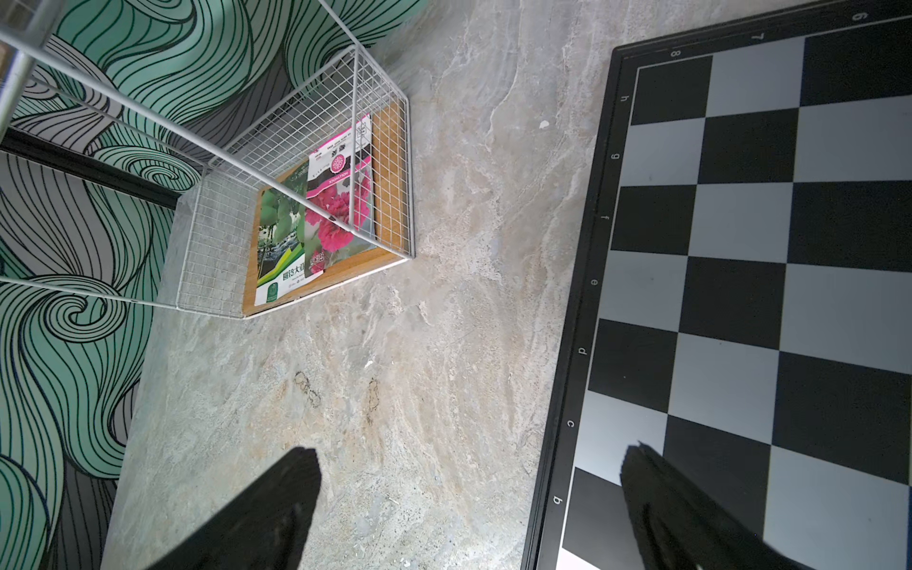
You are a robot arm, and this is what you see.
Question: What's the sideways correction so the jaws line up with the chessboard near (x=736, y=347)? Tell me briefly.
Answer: 0.134 m right.

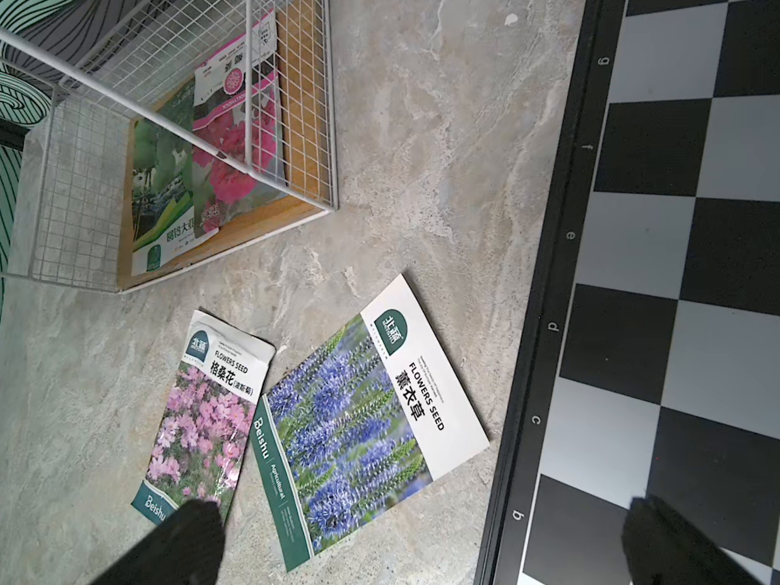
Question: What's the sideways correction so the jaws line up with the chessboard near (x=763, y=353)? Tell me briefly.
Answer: 0.127 m right.

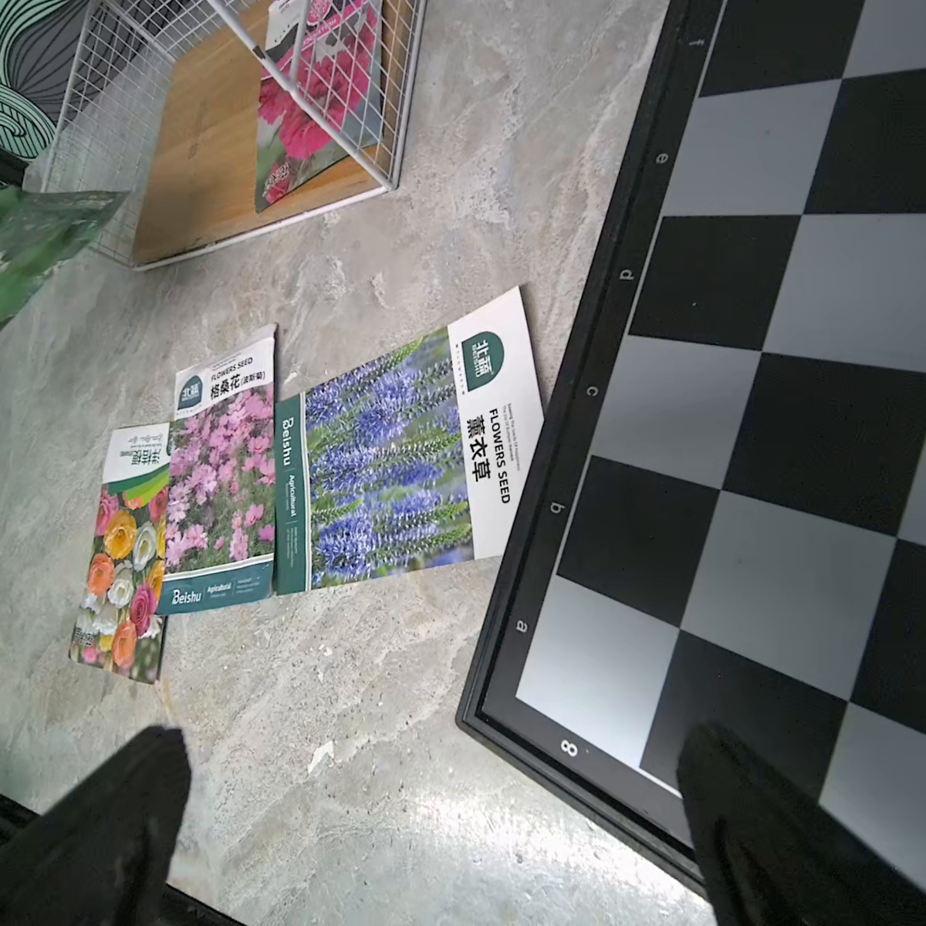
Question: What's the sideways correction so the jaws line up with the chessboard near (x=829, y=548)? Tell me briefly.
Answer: 0.106 m right.

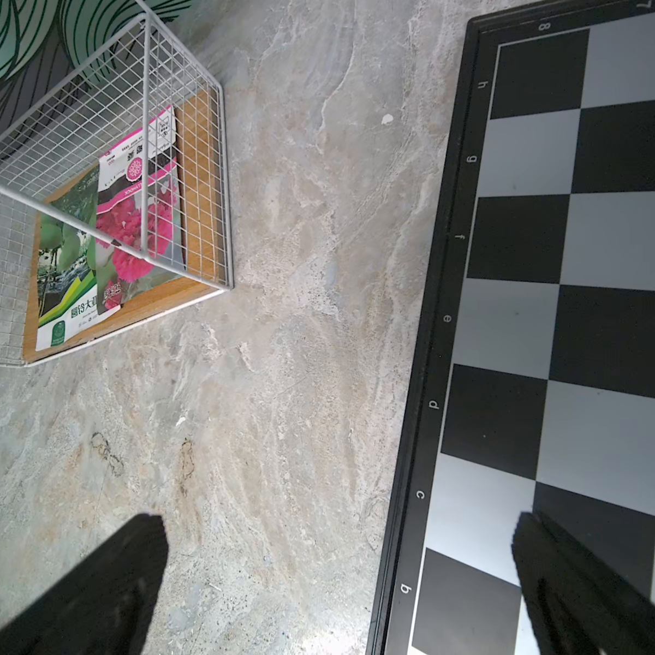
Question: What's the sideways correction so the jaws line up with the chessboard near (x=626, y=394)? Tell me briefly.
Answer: 0.117 m right.

